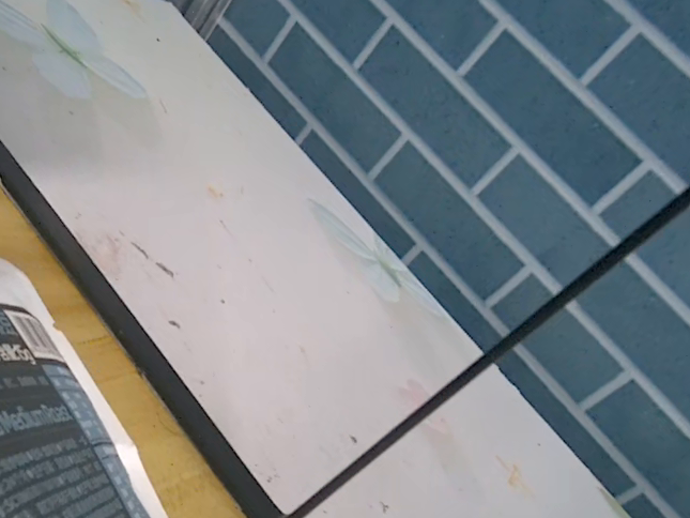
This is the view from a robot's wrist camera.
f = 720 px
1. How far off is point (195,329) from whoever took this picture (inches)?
approximately 10.6in
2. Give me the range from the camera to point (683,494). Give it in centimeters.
approximately 55.4cm
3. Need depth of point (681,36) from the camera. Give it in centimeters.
approximately 54.1cm
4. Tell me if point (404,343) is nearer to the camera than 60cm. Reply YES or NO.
YES
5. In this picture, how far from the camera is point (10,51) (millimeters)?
approximately 315mm
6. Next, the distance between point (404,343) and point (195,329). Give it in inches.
approximately 7.1in
